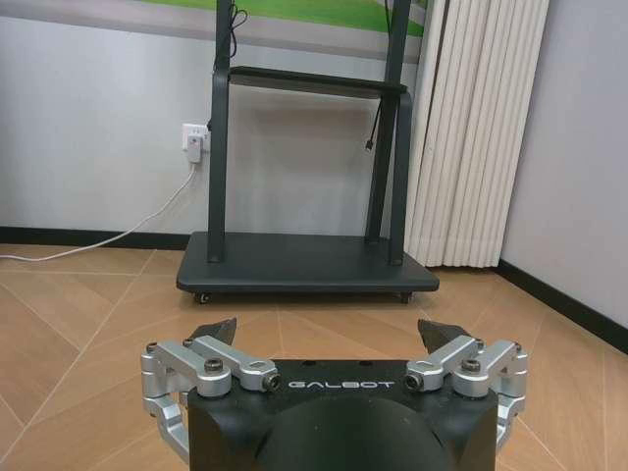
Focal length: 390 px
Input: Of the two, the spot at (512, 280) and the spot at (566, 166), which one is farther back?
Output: spot at (512, 280)
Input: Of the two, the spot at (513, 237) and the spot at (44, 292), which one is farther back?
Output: spot at (513, 237)
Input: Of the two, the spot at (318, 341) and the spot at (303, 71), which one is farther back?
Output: spot at (303, 71)
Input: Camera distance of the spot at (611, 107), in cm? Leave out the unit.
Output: 98.6
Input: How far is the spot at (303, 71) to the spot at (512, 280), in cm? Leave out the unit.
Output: 100.0
